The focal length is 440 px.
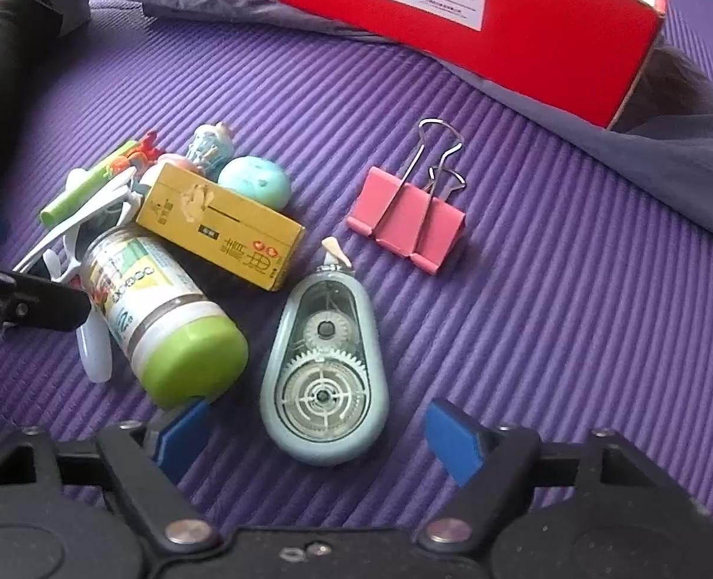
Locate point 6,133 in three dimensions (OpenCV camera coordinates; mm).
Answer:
(-278, -130, 256)

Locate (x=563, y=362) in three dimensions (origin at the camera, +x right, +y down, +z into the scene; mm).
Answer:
(98, 33, 190)

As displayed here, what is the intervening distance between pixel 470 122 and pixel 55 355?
0.28 metres

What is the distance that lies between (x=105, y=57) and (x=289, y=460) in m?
0.39

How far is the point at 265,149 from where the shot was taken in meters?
0.25

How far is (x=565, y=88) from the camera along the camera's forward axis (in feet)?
0.77

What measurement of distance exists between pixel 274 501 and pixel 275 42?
12.56 inches

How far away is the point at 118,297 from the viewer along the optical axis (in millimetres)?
159

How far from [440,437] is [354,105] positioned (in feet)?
0.72

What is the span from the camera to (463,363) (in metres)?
0.19

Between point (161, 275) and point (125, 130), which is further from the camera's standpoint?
point (125, 130)

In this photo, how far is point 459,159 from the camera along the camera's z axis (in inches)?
9.68

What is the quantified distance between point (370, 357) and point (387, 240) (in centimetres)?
6.2

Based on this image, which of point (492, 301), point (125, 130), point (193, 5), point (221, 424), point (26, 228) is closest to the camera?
point (221, 424)

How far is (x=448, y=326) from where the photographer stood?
0.653 ft

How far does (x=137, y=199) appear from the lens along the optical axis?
17.9 cm

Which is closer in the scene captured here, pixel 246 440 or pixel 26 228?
pixel 246 440

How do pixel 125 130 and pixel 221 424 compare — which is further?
pixel 125 130

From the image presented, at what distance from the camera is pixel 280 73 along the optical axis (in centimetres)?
28.6

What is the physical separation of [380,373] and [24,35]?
0.44m

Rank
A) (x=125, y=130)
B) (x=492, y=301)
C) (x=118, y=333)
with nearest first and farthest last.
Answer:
(x=118, y=333), (x=492, y=301), (x=125, y=130)

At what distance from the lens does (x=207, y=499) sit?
0.16 m

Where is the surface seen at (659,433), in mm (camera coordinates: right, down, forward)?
(150, 68, 171)
